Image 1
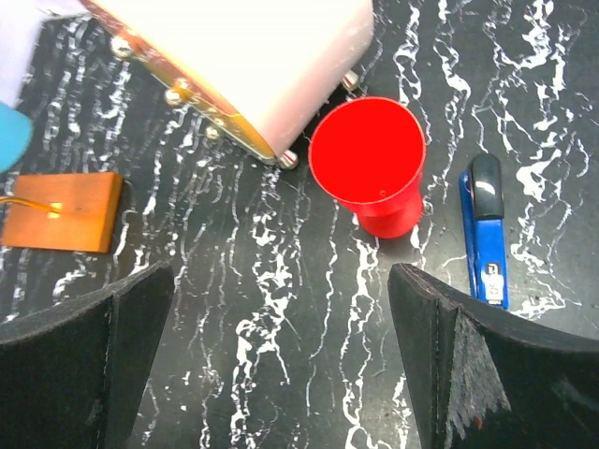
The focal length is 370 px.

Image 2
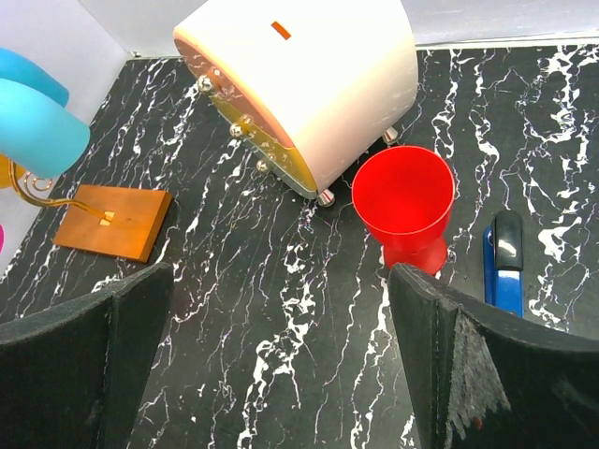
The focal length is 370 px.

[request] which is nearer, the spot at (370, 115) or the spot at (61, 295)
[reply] the spot at (370, 115)
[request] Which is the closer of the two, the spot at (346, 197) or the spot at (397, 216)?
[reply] the spot at (397, 216)
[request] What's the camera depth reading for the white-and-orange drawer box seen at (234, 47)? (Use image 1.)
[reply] 27.3 cm
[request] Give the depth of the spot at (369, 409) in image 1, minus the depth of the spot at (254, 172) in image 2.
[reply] -20.6 cm
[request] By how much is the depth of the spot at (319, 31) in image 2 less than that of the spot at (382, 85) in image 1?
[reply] 13.0 cm
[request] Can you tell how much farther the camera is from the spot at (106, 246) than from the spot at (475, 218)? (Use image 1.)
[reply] 19.3 cm
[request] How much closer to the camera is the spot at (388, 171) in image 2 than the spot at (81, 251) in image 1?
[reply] 19.3 cm
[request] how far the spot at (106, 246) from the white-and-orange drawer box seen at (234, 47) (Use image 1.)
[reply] 38.3 cm
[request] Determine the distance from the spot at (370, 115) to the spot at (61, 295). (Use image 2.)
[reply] 57.9 cm
